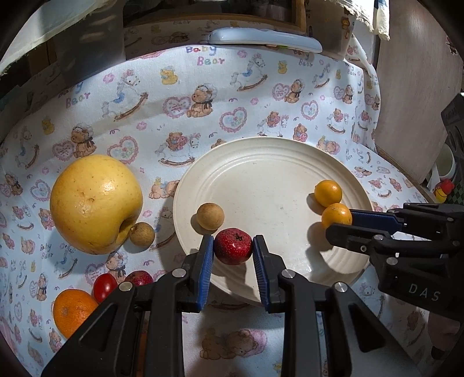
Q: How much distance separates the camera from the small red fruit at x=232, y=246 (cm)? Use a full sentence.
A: The camera is separated from the small red fruit at x=232, y=246 by 11.0 cm.
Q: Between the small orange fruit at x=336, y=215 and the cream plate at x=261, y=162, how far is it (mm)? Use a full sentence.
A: The actual distance between the cream plate at x=261, y=162 and the small orange fruit at x=336, y=215 is close to 114 mm.
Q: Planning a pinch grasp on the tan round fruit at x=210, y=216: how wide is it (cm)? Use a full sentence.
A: A gripper closing on the tan round fruit at x=210, y=216 needs an opening of about 2.4 cm.
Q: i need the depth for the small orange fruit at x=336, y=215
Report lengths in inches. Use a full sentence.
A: The small orange fruit at x=336, y=215 has a depth from the camera of 5.0 in.
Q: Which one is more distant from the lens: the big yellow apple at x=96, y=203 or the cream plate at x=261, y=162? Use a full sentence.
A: Of the big yellow apple at x=96, y=203 and the cream plate at x=261, y=162, the one with the larger depth is the cream plate.
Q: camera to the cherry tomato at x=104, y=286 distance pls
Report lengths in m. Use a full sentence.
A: The estimated depth of the cherry tomato at x=104, y=286 from the camera is 0.103 m.
